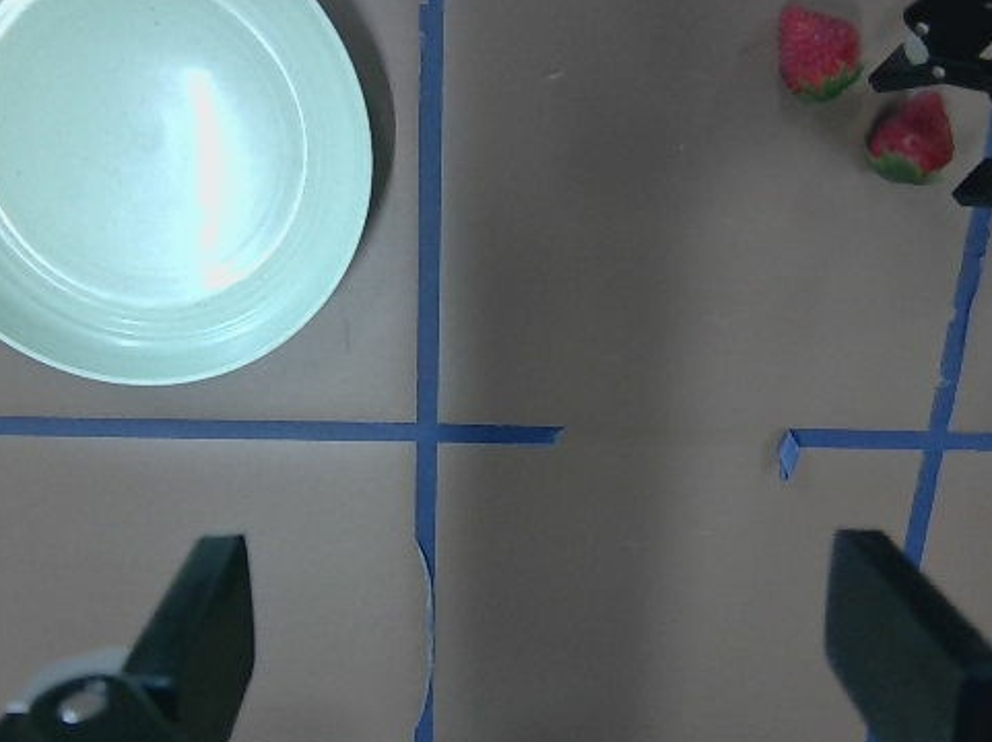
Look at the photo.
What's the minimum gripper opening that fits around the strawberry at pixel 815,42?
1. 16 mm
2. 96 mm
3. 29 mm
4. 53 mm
3.
